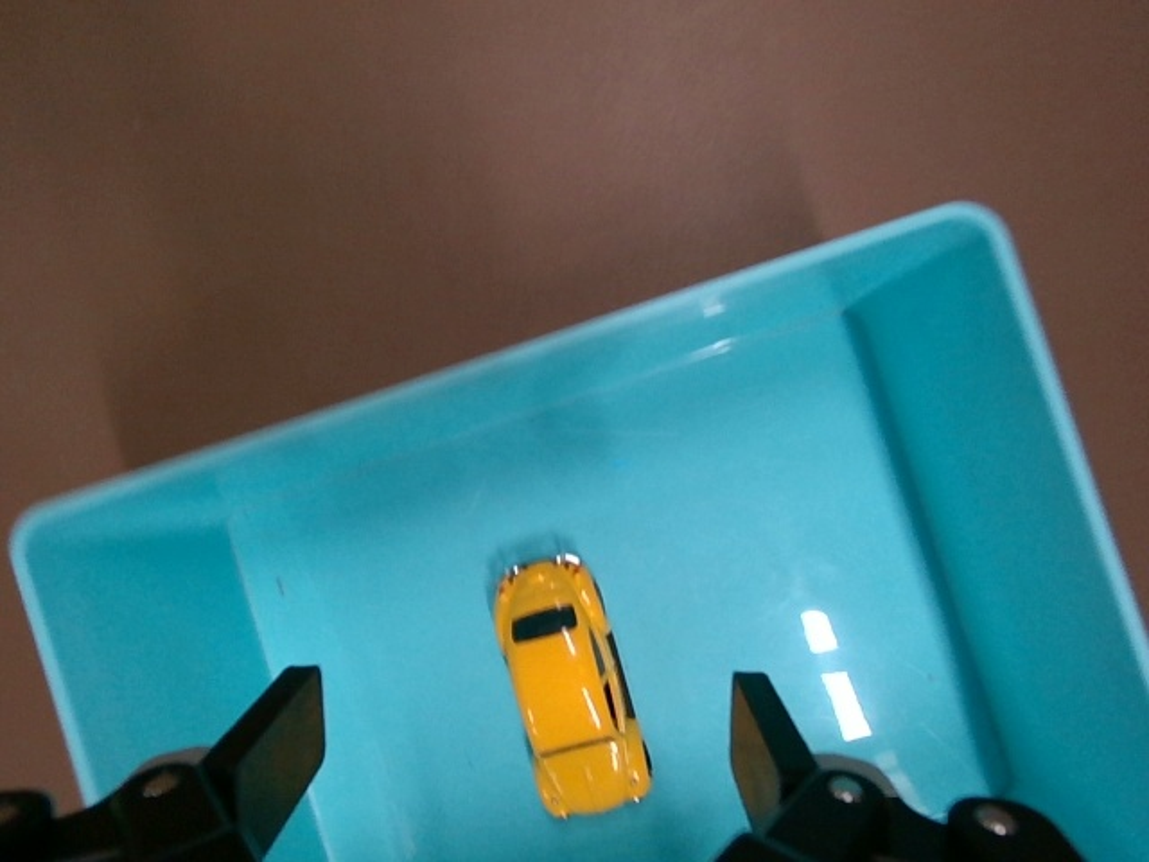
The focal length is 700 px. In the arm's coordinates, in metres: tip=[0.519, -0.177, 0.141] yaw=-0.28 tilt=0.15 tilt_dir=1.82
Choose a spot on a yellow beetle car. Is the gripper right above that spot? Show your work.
Yellow beetle car: pixel (552, 629)
Going straight down, the gripper lands at: (573, 580)
Gap right in the image: about -0.007 m
Gap up in the image: about -0.018 m
Image right, in the arm's axes = (cos(yaw), sin(yaw)) = (cos(-0.28), sin(-0.28)) = (0.961, -0.276)
Image up, in the arm's axes = (-sin(yaw), cos(yaw)) = (0.276, 0.961)
Move = gap right * image right + gap up * image up = -0.007 * (0.961, -0.276) + (-0.018) * (0.276, 0.961) = (-0.012, -0.015) m
Target = tip + move = (0.519, -0.177) + (-0.012, -0.015) = (0.507, -0.192) m
Length of the move = sqrt((-0.012)^2 + (-0.015)^2) = 0.019 m
Lined up (within 0.02 m)? 0.019 < 0.02, so yes
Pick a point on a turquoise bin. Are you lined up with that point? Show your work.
Turquoise bin: pixel (808, 458)
Going straight down, the gripper lands at: (573, 580)
Gap right in the image: about 0.101 m
Gap up in the image: about 0.049 m
Image right, in the arm's axes = (cos(yaw), sin(yaw)) = (cos(-0.28), sin(-0.28)) = (0.961, -0.276)
Image up, in the arm's axes = (-sin(yaw), cos(yaw)) = (0.276, 0.961)
Move = gap right * image right + gap up * image up = 0.101 * (0.961, -0.276) + 0.049 * (0.276, 0.961) = (0.111, 0.019) m
Target = tip + move = (0.519, -0.177) + (0.111, 0.019) = (0.630, -0.158) m
Length of the move = sqrt(0.111^2 + 0.019^2) = 0.113 m
Lined up (within 0.02 m)? 0.113 >= 0.02, so no
